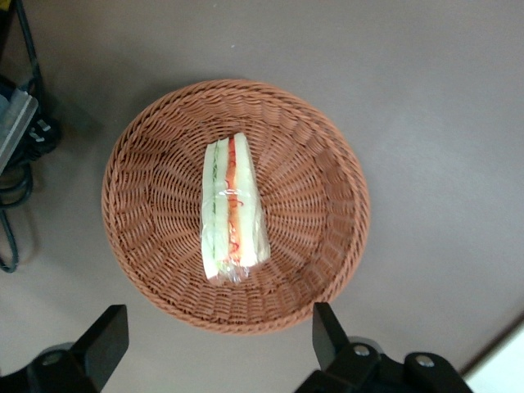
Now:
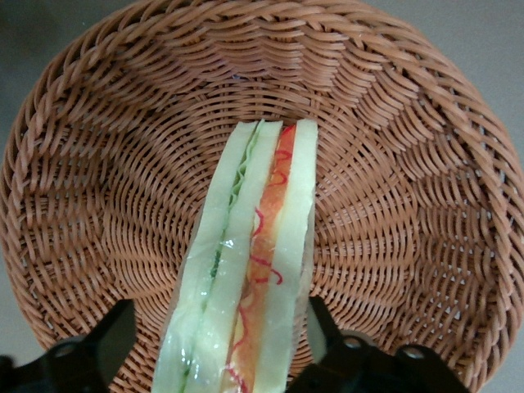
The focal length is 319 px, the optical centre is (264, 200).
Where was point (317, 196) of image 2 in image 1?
[258, 168]
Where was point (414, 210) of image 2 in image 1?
[312, 160]
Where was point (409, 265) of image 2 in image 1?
[322, 190]
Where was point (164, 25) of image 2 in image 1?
[161, 114]
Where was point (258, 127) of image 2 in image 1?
[217, 144]
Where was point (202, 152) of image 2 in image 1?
[195, 165]
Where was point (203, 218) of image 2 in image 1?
[203, 191]
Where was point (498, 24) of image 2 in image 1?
[316, 58]
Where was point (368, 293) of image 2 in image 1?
[305, 212]
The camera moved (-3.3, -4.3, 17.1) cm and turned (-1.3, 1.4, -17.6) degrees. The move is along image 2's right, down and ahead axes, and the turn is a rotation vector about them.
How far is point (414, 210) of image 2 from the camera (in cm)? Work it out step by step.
Same point in image 1: (312, 160)
Lens distortion: small
Corrected for the turn = (312, 160) rotated by (1.3, -1.4, 17.6) degrees = (315, 168)
Parallax in x = 315 − 414 = -99 px
Pixels from centre = 315 − 264 = 51 px
Depth = (focal length × move right − pixels from centre × move ahead) ÷ parallax = (319 × (-3.3) − 51 × 17.1) ÷ (-99) = (-1052.7 − 872.1) ÷ (-99) = -1924.8 ÷ (-99) = 19.4 cm
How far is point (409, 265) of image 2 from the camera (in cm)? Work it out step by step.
Same point in image 1: (322, 190)
Lens distortion: small
Corrected for the turn = (322, 190) rotated by (1.3, -1.4, 17.6) degrees = (316, 200)
Parallax in x = 316 − 409 = -93 px
Pixels from centre = 316 − 264 = 52 px
Depth = (focal length × move right − pixels from centre × move ahead) ÷ parallax = (319 × (-3.3) − 52 × 17.1) ÷ (-93) = (-1052.7 − 889.2) ÷ (-93) = -1941.9 ÷ (-93) = 20.9 cm
